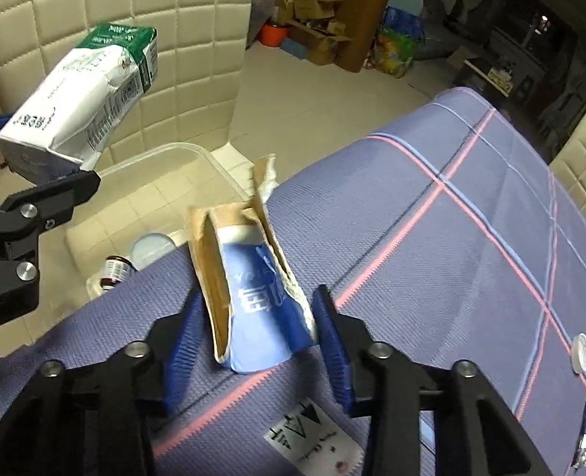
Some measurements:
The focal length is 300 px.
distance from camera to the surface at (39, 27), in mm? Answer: The surface at (39, 27) sits about 166 millimetres away.
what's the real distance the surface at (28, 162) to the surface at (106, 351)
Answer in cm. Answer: Just about 9.7 centimetres.
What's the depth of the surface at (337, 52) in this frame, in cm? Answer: 193.4 centimetres or so.
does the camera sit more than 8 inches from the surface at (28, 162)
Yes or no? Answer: no
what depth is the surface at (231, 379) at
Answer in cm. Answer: The depth is 11.2 centimetres.
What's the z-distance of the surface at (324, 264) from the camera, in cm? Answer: Its depth is about 15.3 centimetres.
